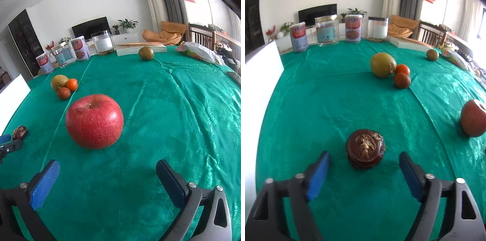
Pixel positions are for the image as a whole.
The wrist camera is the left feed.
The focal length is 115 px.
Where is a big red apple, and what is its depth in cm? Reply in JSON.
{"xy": [94, 121], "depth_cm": 10.9}
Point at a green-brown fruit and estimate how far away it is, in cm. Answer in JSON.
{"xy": [146, 53], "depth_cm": 27.8}
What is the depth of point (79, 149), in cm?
15.5
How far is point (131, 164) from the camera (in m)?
0.124
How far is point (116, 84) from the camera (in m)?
0.240
